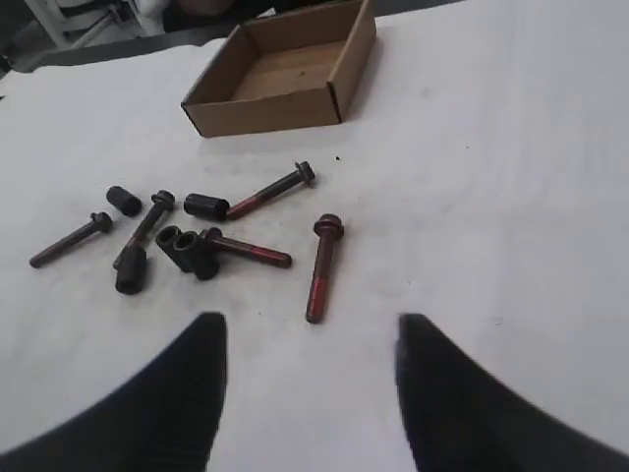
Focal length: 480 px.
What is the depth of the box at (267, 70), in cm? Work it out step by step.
Physical size ≈ 16.3 cm
Edge pixels: (198, 78), (366, 59)
Size in the image = √((366 - 198)² + (78 - 59)²) = 169 px
Depth = focal length × physical size / size in the image = 480 × 16.3 / 169 = 46.3 cm
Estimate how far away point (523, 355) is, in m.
0.229
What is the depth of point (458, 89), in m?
0.392
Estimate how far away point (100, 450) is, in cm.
6.3
